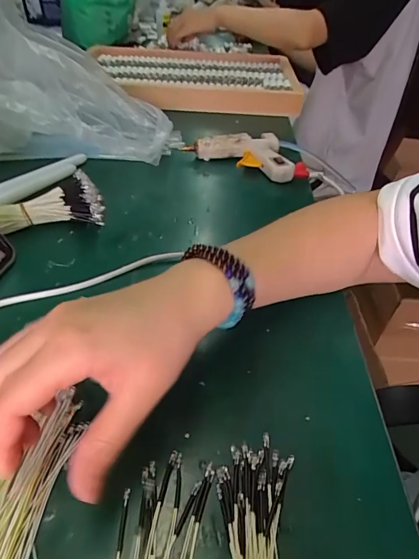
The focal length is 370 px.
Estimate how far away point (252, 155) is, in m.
0.505
